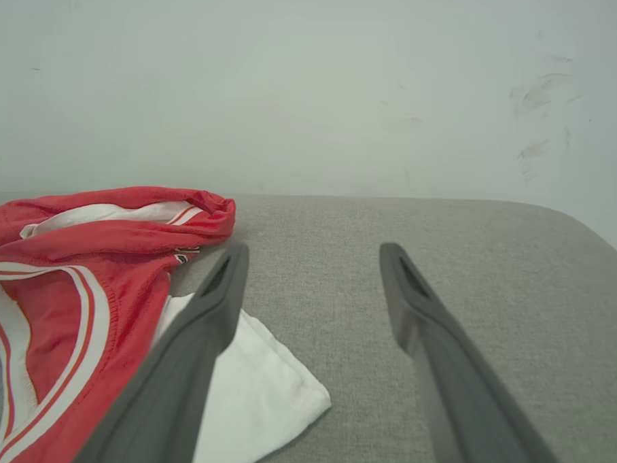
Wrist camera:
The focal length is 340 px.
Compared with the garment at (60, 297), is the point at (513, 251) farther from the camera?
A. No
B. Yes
B. Yes
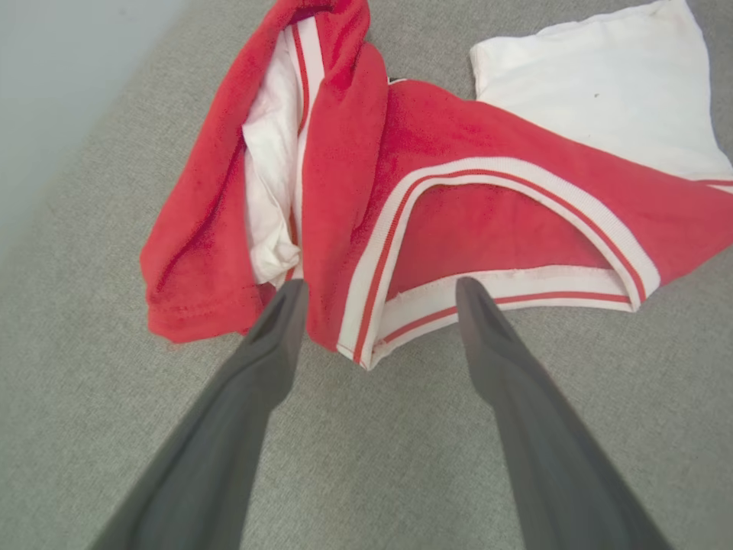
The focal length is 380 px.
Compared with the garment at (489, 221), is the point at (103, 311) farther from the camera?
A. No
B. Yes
B. Yes
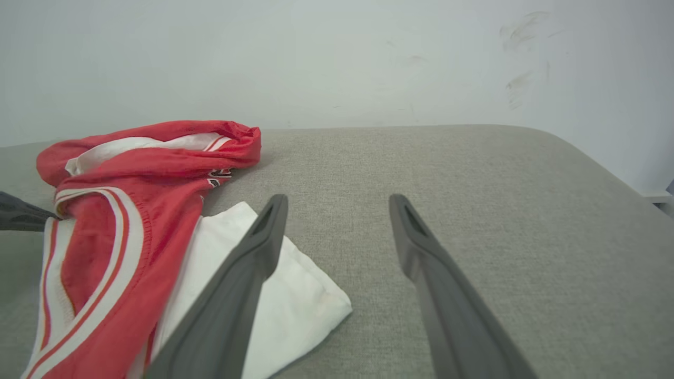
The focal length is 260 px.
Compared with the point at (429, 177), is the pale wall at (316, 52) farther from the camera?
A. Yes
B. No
A. Yes
